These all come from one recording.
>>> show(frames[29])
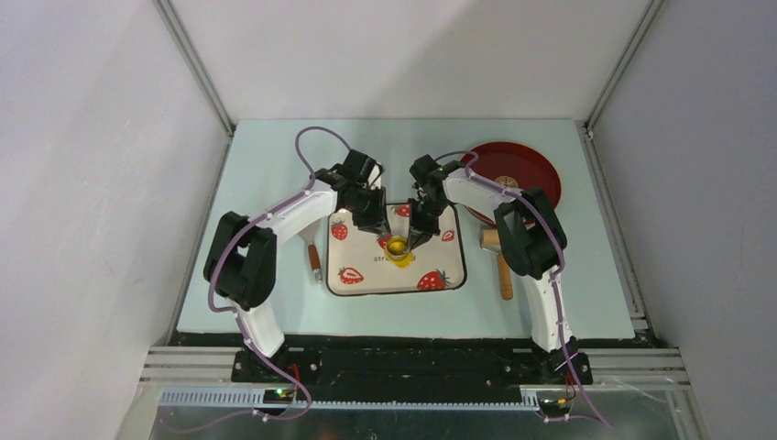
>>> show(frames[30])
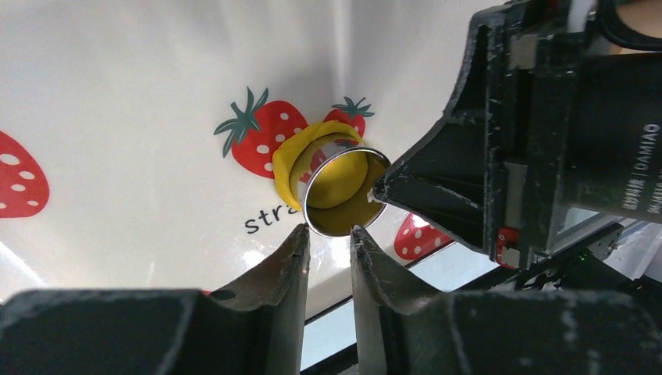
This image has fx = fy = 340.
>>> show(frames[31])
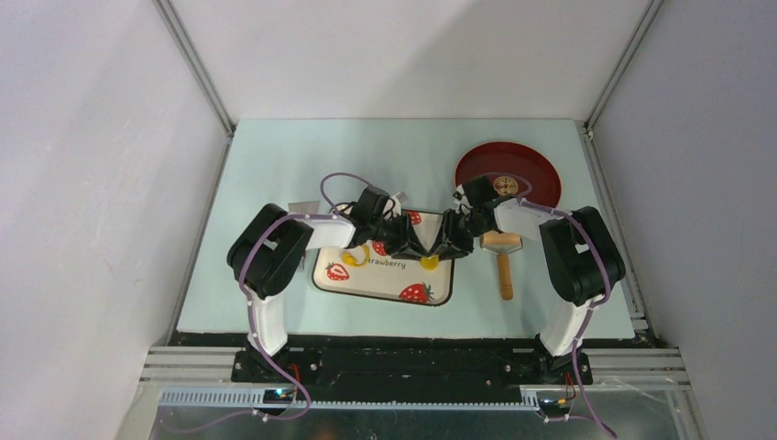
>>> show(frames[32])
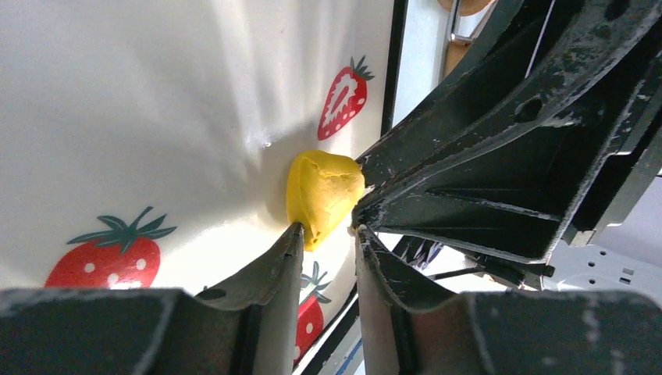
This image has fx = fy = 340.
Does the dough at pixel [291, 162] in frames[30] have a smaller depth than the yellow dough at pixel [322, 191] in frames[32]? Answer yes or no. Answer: No
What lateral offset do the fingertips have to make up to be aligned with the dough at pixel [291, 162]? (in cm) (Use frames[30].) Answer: 2.4 cm left
